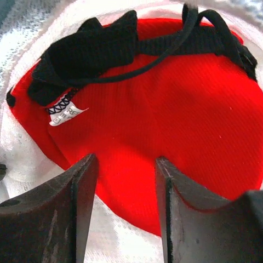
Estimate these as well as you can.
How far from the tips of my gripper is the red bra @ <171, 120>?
3.9 cm

